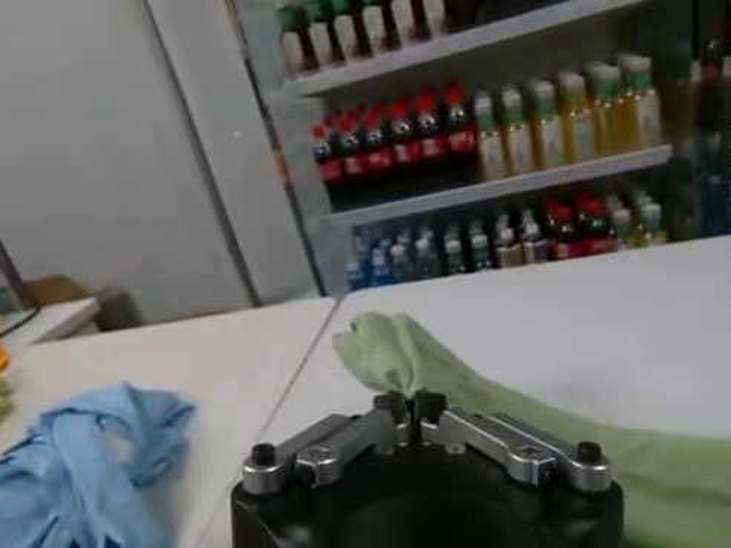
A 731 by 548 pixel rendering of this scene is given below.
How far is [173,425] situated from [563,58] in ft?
4.53

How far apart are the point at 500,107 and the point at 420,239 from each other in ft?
1.30

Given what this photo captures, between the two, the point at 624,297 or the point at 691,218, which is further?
the point at 691,218

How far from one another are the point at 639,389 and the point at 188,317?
7.272ft

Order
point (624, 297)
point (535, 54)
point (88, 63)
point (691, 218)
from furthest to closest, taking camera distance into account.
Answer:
1. point (88, 63)
2. point (535, 54)
3. point (691, 218)
4. point (624, 297)

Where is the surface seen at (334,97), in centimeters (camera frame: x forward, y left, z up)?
(154.4, 9.7, 54.9)

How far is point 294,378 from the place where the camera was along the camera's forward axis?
0.51 m

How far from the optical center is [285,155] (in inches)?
52.88

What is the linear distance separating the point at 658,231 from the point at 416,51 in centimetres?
75.4

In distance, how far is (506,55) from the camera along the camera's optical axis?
4.556 ft

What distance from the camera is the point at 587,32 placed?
1.33 metres

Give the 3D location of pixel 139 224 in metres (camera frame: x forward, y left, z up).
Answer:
(2.155, 0.980, 0.215)

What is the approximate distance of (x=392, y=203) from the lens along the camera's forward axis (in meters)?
1.30

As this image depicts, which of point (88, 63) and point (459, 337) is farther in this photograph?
point (88, 63)

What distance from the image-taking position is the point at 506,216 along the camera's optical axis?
1412 mm

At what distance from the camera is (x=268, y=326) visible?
0.64 metres

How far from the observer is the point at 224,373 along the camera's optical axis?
1.836 ft
